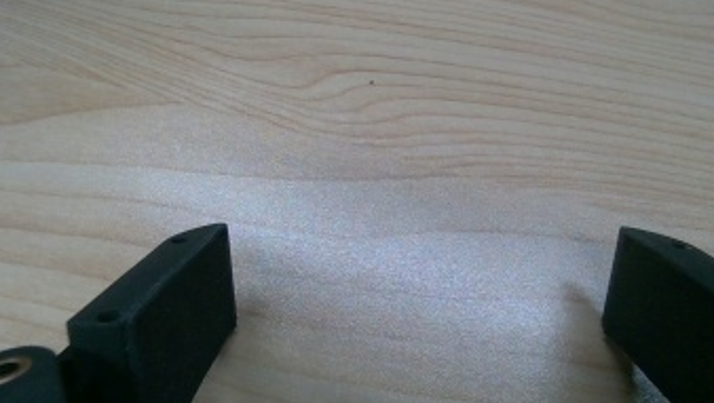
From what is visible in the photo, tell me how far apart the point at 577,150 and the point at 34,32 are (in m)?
0.208

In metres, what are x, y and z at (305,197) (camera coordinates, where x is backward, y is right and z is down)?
(-0.143, -0.016, -0.001)

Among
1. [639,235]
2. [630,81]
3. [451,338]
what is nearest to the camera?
[639,235]

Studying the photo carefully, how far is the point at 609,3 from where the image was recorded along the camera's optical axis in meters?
0.179

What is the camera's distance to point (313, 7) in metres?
0.187

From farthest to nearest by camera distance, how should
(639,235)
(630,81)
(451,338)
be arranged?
(630,81) → (451,338) → (639,235)

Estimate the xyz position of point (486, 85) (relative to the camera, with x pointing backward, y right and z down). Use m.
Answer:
(-0.162, 0.046, -0.041)

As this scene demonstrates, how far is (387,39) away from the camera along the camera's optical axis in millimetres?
176

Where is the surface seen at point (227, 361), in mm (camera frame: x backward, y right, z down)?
(-119, -34, 42)

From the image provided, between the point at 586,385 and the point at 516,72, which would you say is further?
the point at 516,72

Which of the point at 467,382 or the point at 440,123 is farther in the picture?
the point at 440,123

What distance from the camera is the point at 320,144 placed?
6.01 inches

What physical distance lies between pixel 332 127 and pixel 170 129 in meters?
0.055

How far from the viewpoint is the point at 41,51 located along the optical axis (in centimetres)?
18.1

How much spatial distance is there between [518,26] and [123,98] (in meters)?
0.148

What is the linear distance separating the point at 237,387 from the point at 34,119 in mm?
122

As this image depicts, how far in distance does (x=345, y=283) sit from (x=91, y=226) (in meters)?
0.079

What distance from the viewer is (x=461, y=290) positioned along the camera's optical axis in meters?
0.125

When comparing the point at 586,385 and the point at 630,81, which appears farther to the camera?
the point at 630,81

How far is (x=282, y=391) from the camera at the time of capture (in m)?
0.114

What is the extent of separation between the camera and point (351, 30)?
0.587ft

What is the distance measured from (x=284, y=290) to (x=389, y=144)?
0.058 m

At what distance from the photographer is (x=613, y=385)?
111 mm
